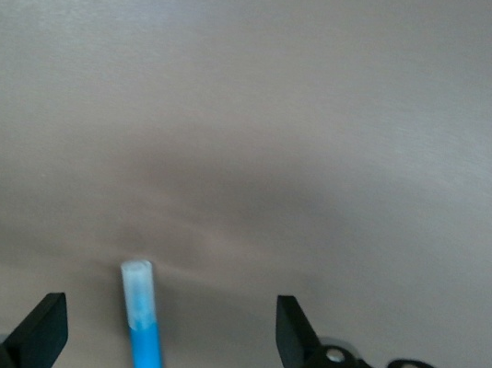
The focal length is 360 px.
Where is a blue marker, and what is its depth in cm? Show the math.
Location: (143, 343)
Opposite edges: (129, 329), (158, 326)
Size in the image = √((158 − 129)² + (329 − 326)²) = 29 px
Physical size ≈ 1.6 cm
Distance = focal length × physical size ÷ size in the image = 360 × 1.6 ÷ 29 = 19.9 cm
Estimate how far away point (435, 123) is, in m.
0.181
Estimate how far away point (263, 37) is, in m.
0.170
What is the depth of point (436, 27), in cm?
17.1
